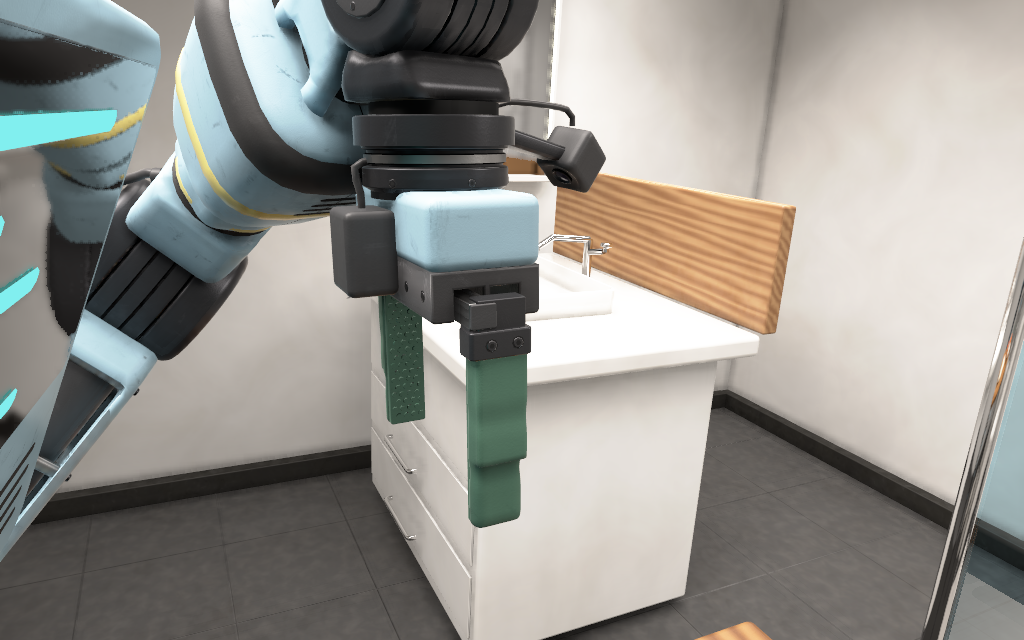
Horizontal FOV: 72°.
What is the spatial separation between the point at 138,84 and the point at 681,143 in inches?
123.18

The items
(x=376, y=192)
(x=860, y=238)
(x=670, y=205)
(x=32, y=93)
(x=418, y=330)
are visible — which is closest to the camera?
(x=32, y=93)

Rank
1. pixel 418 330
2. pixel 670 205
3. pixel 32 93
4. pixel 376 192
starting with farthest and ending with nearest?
pixel 670 205
pixel 418 330
pixel 376 192
pixel 32 93

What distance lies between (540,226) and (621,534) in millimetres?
1426

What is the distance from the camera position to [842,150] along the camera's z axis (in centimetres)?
297.2

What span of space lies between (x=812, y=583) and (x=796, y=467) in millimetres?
847

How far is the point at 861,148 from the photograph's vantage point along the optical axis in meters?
2.891

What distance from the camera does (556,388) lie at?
1.707 metres

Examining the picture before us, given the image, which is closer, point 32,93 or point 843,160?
point 32,93

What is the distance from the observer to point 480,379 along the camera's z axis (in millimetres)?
265

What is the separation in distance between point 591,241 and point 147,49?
200.6 cm

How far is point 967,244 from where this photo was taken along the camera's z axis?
2537mm

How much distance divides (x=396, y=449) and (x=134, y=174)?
5.835ft

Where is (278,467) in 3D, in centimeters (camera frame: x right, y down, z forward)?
(-89.0, 56.2, 268.5)

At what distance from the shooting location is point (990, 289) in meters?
2.478

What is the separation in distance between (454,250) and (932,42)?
298.3cm

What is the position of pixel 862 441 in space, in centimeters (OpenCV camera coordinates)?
(149.0, 51.6, 299.4)

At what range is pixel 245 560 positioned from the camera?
224.0 cm

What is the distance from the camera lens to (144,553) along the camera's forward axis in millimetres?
2248

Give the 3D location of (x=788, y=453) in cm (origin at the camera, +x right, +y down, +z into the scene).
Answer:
(125.0, 60.3, 318.4)

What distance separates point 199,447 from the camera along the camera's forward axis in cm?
258.9

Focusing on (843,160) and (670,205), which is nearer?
(670,205)

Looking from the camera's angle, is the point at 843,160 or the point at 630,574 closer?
the point at 630,574
